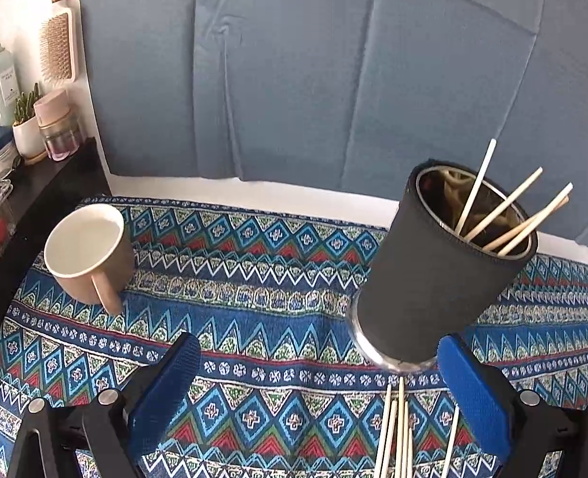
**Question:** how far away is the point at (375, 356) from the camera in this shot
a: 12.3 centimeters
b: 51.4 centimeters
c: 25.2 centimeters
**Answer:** c: 25.2 centimeters

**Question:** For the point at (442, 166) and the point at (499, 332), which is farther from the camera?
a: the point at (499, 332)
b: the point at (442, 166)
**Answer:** a: the point at (499, 332)

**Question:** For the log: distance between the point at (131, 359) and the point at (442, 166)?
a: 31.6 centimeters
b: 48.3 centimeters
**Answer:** a: 31.6 centimeters

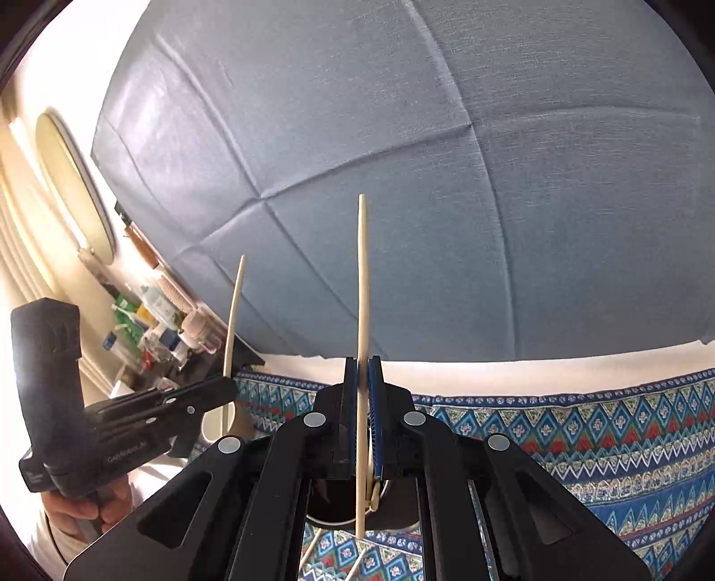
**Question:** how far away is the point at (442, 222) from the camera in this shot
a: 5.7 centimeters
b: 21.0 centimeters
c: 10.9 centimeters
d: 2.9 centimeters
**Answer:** b: 21.0 centimeters

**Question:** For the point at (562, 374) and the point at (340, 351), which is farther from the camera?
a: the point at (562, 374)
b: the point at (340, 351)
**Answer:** b: the point at (340, 351)

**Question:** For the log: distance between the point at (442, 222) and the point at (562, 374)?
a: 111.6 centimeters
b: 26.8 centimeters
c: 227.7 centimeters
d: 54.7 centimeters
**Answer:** b: 26.8 centimeters

